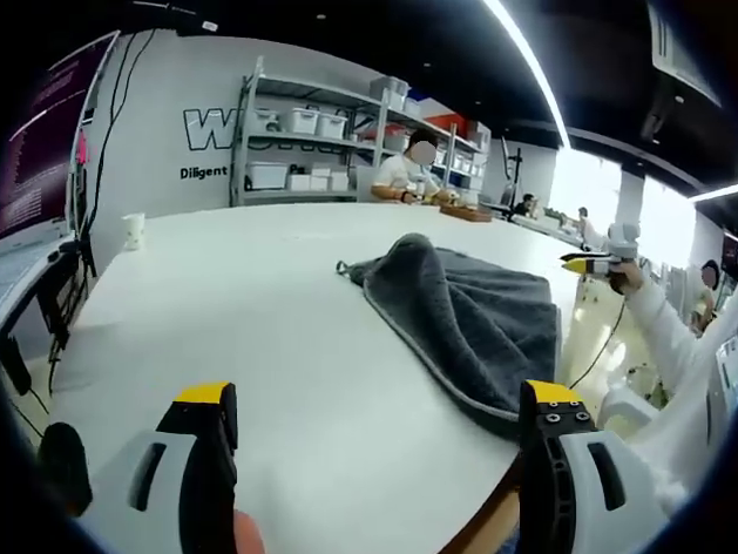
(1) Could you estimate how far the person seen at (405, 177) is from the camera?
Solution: About 174.8 cm.
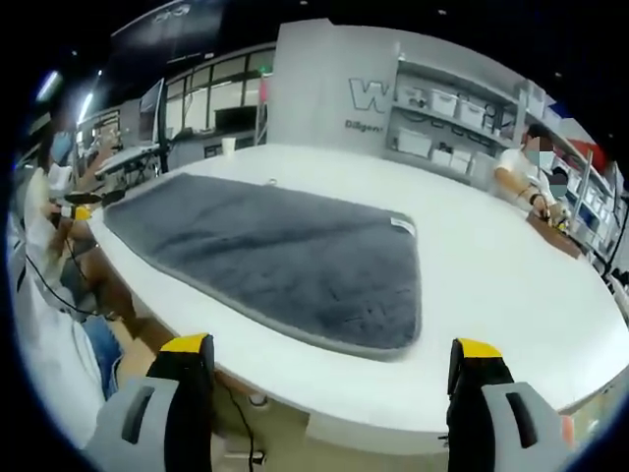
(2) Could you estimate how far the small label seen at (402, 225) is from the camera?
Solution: About 37.7 cm.
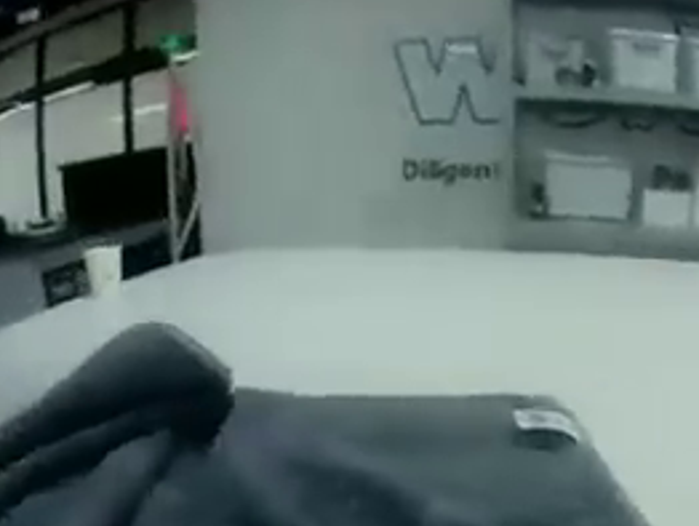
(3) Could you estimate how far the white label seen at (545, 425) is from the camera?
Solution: About 36.7 cm.
